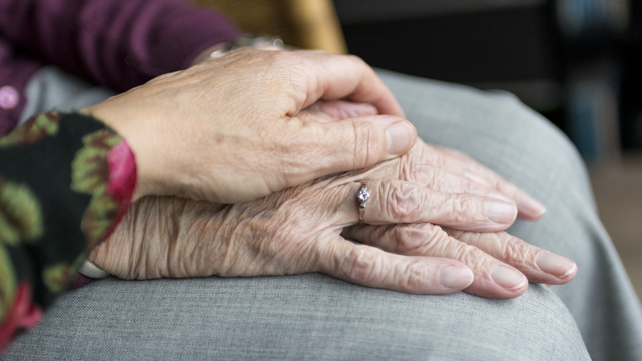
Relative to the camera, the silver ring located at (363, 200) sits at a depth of 27 cm.
